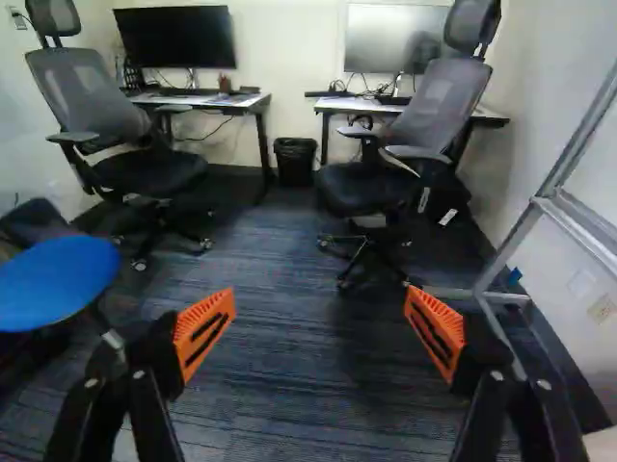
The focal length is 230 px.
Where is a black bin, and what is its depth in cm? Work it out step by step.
Location: (294, 162)
Endpoints: (295, 138), (295, 187)
Span in the image = 187 - 138 = 49 px
True span ≈ 43.6 cm
Distance = focal length × true span / span in the image = 230 × 43.6 / 49 = 204.7 cm
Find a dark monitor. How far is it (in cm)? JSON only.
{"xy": [174, 40], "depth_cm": 159.8}
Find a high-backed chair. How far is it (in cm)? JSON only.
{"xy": [439, 107], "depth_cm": 93.6}
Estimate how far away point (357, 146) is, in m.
2.11
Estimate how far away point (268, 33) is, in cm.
166.4
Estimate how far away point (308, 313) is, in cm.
116.5
